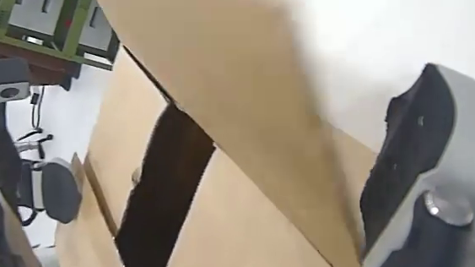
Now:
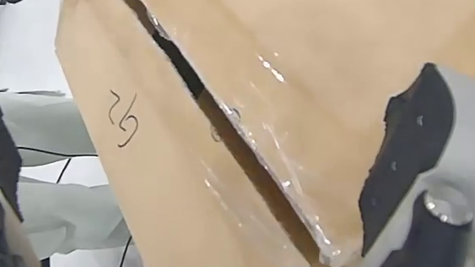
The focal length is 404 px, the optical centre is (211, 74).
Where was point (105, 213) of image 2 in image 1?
out of view
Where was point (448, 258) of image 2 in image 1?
on the gripper
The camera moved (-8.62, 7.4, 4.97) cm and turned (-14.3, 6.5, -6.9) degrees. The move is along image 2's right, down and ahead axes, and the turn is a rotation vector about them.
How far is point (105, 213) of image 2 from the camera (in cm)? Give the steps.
Match in image 1: out of view, so can't triangulate
Estimated depth ≈ 92.7 cm
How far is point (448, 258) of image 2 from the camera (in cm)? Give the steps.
Match in image 1: it moves with the camera, so can't triangulate
Estimated depth ≈ 6.4 cm
